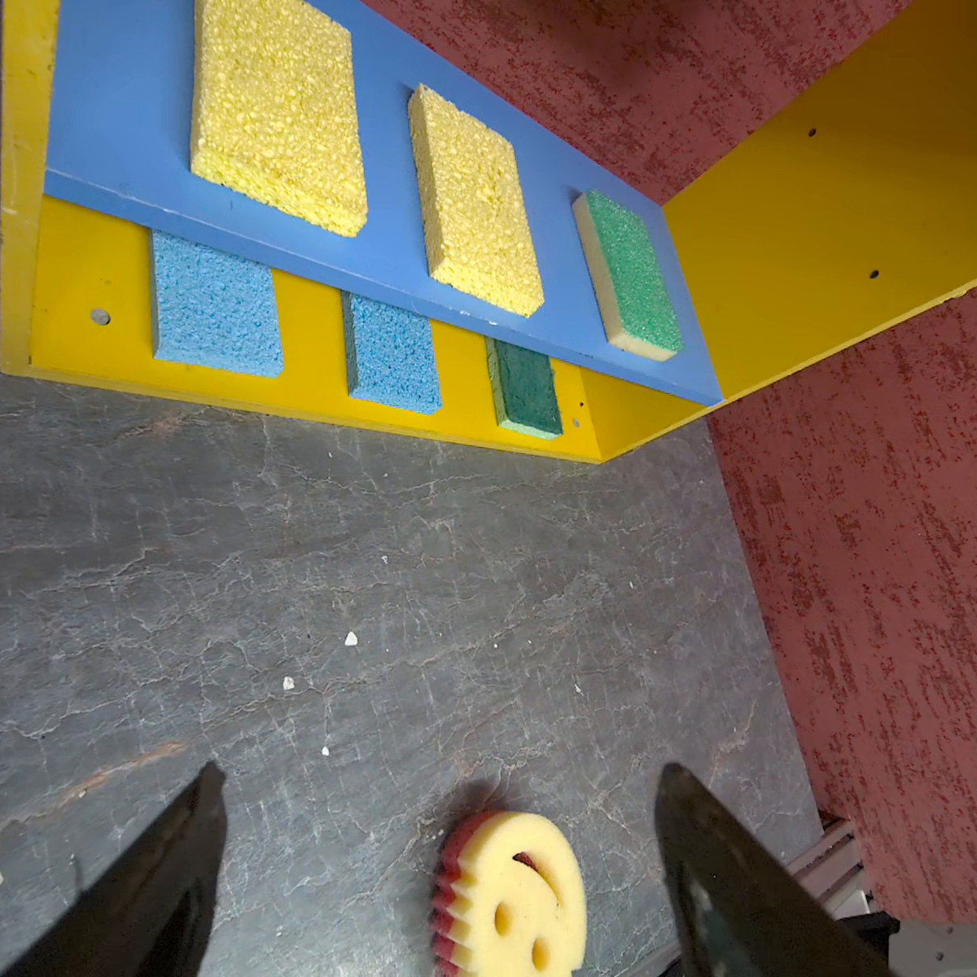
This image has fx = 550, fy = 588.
In the pointing direction, the distance still to close between the jaws and the round smiley sponge seen at (509,883) is 5 inches.
In this image, the depth of the green-topped sponge seen at (618,246) is roughly 16 inches.
For the fingers to line up with the green-topped sponge seen at (618,246), the hand should shift 5 inches right.
